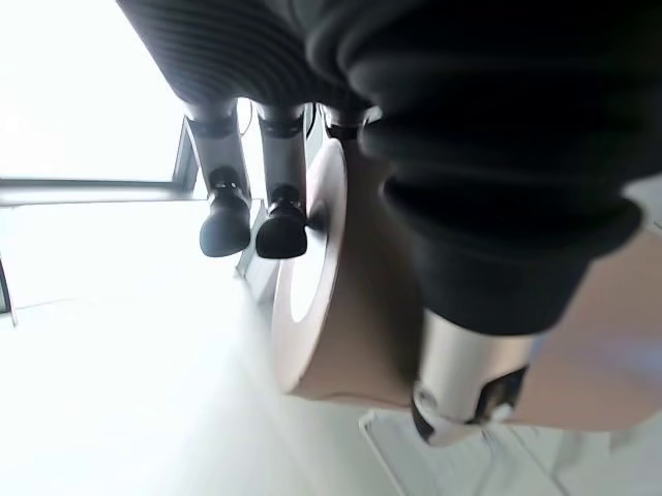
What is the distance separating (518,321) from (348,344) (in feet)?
0.151

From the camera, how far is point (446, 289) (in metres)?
0.066

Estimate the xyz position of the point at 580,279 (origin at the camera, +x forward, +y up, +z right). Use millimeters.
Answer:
(62, -2, 47)

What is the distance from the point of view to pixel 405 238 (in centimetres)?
8.7

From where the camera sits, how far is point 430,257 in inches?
2.53

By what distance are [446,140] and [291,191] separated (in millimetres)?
84

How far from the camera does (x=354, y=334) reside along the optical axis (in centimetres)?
9.3

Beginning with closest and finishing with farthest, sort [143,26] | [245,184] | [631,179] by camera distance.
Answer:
[631,179] < [143,26] < [245,184]

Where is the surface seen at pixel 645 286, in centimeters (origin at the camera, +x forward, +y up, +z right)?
(10.6, -0.6, 10.4)

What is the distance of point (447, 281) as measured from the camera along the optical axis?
0.064 m

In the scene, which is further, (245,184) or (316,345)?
(245,184)

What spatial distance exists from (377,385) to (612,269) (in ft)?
0.279

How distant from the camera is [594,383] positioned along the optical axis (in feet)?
0.364

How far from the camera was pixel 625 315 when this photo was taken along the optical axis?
0.104m

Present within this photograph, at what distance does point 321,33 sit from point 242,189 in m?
0.089

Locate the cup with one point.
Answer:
(341, 300)

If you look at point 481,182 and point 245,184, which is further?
point 245,184

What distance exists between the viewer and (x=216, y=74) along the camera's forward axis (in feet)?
0.252
